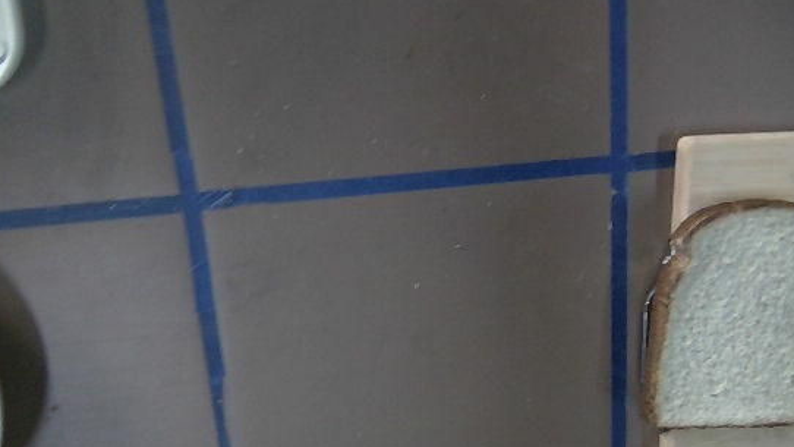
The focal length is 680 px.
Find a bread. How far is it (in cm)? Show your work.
Pixel: (744, 301)
Opposite edges: (734, 425), (751, 200)
Span in pixels = √((751 − 734)² + (425 − 200)²) = 226 px
True span ≈ 13.3 cm
Depth = focal length × true span / span in pixels = 680 × 13.3 / 226 = 40.0 cm
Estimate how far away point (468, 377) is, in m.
0.408
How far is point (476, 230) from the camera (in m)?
0.386
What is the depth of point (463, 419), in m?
0.415
